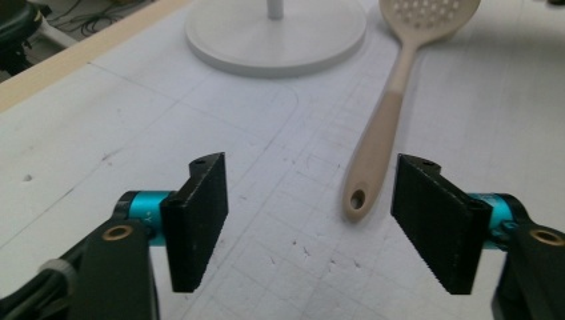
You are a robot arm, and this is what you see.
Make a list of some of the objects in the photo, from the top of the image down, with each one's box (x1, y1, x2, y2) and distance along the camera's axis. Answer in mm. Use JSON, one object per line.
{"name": "beige slotted spoon", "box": [342, 0, 480, 221], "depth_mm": 319}
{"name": "white round stand", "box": [185, 0, 366, 77], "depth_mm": 315}

